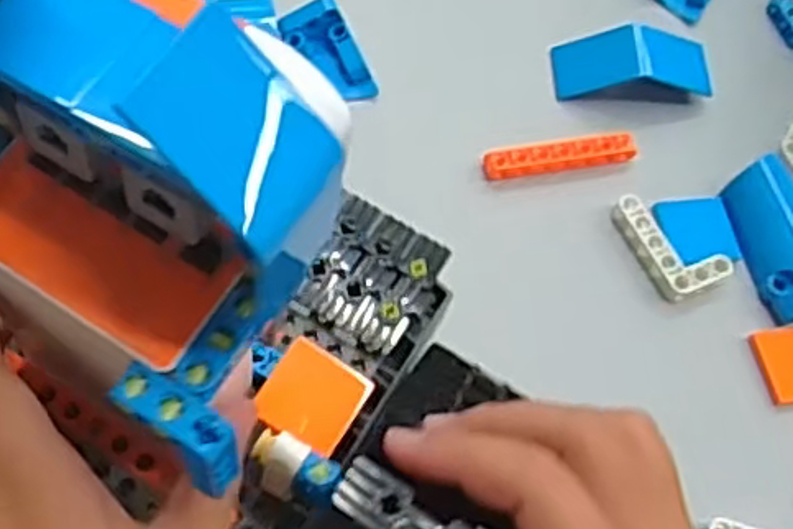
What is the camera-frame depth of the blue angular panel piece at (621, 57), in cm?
46.1
